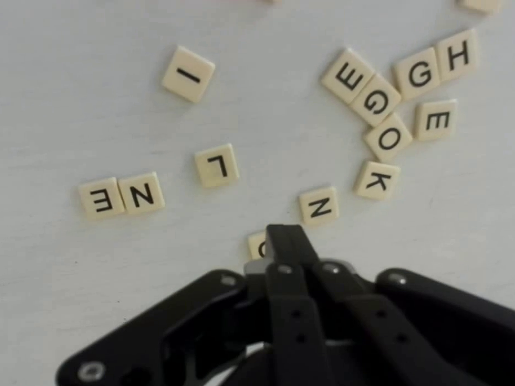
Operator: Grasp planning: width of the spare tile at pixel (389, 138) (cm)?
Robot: Approx. 2.0 cm
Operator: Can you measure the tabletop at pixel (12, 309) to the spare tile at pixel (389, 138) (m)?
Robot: Approx. 0.216 m
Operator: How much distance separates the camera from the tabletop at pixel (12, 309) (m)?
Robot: Approx. 0.220 m
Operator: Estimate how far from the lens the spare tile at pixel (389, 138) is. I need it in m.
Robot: Approx. 0.200 m
